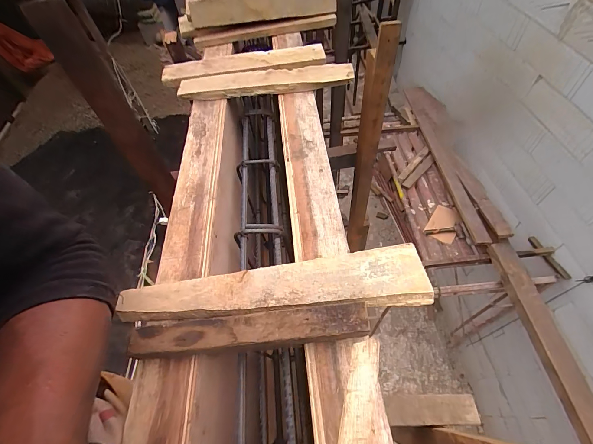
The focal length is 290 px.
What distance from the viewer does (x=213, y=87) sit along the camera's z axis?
0.573 meters

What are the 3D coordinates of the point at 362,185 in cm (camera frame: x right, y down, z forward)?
(23.8, -13.4, 105.8)

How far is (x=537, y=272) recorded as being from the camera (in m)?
1.796

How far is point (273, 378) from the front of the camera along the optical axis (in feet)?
2.082

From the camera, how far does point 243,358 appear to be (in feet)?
1.148

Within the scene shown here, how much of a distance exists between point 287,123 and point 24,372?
0.458m

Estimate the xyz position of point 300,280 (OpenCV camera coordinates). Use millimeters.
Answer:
(5, 66, 330)

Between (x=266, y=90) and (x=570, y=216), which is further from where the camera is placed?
(x=570, y=216)

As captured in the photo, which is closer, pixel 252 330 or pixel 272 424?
pixel 252 330

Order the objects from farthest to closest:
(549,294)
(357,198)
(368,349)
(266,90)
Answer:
(549,294) > (357,198) > (266,90) > (368,349)

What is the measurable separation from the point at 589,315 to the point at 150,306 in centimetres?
224.8

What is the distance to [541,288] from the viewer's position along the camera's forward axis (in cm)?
179.6

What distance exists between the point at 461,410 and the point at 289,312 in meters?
0.534

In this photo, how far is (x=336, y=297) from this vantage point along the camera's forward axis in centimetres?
31.6

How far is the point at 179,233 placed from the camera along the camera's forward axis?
400mm

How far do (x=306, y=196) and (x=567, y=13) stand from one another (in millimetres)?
2012

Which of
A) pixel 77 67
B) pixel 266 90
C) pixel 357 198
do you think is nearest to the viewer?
pixel 266 90

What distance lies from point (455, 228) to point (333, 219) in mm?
1841

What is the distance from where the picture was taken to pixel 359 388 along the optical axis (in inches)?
6.86

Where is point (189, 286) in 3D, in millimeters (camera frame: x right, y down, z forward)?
(-123, 74, 336)

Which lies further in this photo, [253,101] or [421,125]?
[421,125]

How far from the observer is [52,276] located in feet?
0.718

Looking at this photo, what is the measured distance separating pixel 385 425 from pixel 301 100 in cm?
50.9
